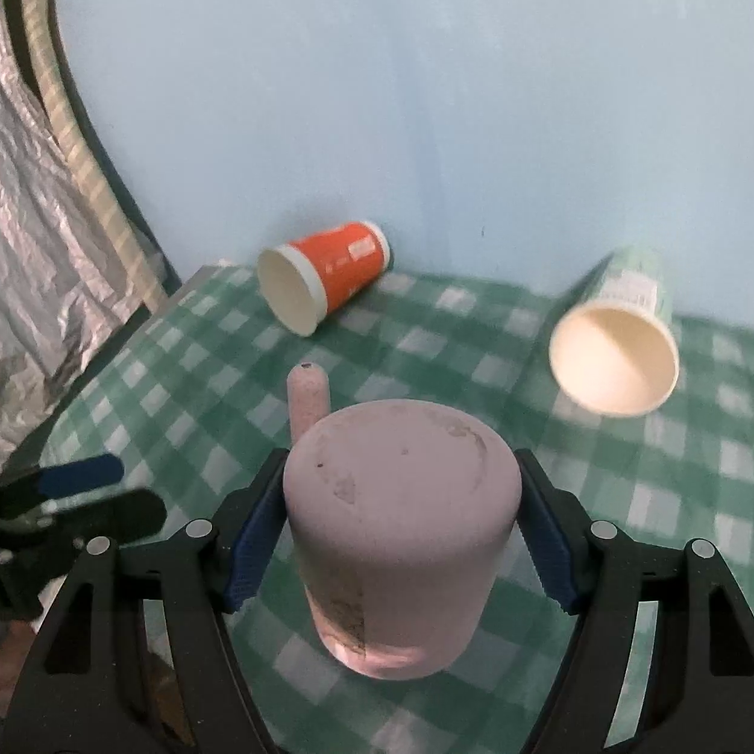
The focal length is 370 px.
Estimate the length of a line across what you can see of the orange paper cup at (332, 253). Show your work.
Physical size ≈ 12.9 cm
Edges: (269, 307), (369, 222)
Size in pixels = √((369 − 269)² + (307 − 222)²) = 131 px
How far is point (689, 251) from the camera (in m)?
0.24
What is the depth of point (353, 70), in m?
0.24
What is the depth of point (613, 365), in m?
0.25
